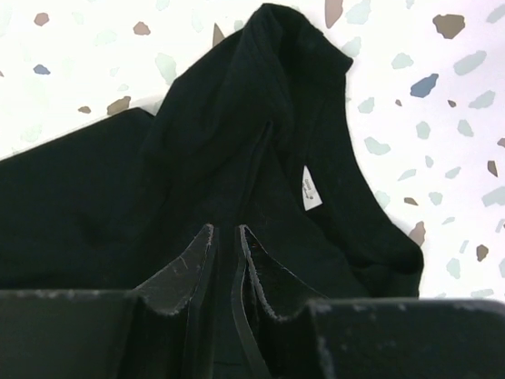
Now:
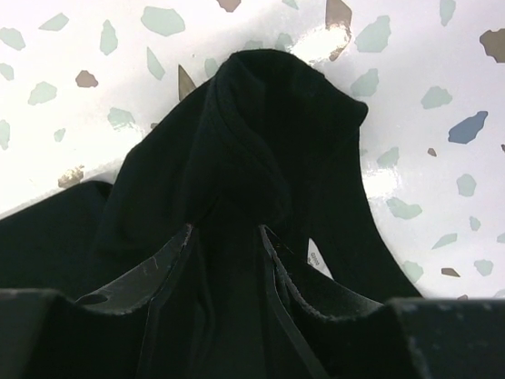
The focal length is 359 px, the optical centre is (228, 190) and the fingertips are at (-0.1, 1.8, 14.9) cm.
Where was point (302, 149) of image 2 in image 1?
[303, 91]
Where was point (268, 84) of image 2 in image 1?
[284, 31]
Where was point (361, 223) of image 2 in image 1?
[345, 155]
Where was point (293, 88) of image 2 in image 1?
[300, 39]
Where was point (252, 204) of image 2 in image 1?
[265, 127]
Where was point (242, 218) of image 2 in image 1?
[255, 141]
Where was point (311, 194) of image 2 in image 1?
[308, 128]
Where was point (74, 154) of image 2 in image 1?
[122, 87]
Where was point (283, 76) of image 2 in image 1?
[294, 28]
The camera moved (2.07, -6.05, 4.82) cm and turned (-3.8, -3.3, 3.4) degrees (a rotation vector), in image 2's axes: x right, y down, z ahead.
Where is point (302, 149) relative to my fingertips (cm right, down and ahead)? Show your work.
Match in image 1: (303, 91)
Lens distortion: small
With the camera's turn undone = (303, 91) rotated by (3.8, 3.3, -3.4) degrees = (320, 58)
Parallax in y = 58 - 149 = -91 px
Pixels from centre = 58 - 190 = -132 px
Depth = (focal length * move down - pixels from centre * move ahead) / parallax = (359 * (-6.05) - (-132) * 4.82) / (-91) = (-2171.95 - (-636.24)) / (-91) = -1535.71 / (-91) = 16.9 cm
Right of the camera = (x - centre x) * depth / focal length = (302 - 228) * 16.9 / 359 = 3.5 cm
Down from the camera = (y - centre y) * depth / focal length = (149 - 190) * 16.9 / 359 = -1.9 cm
Offset = (right, down, depth) - fingertips = (3.5, -1.9, 16.9) - (-0.1, 1.8, 14.9) = (3.6, -3.7, 2.0) cm
Between the fingers? no
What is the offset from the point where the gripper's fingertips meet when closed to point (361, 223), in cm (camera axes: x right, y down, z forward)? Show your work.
Match in image 1: (345, 155)
Lens distortion: small
With the camera's turn undone = (345, 155) rotated by (3.8, 3.3, -3.4) degrees = (366, 122)
Parallax in y = 122 - 223 = -101 px
Pixels from centre = 122 - 190 = -68 px
Depth = (focal length * move down - pixels from centre * move ahead) / parallax = (359 * (-6.05) - (-68) * 4.82) / (-101) = (-2171.95 - (-327.76)) / (-101) = -1844.19 / (-101) = 18.3 cm
Right of the camera = (x - centre x) * depth / focal length = (361 - 228) * 18.3 / 359 = 6.8 cm
Down from the camera = (y - centre y) * depth / focal length = (223 - 190) * 18.3 / 359 = 1.7 cm
Offset = (right, down, depth) - fingertips = (6.8, 1.7, 18.3) - (-0.1, 1.8, 14.9) = (6.9, -0.1, 3.4) cm
Between the fingers? no
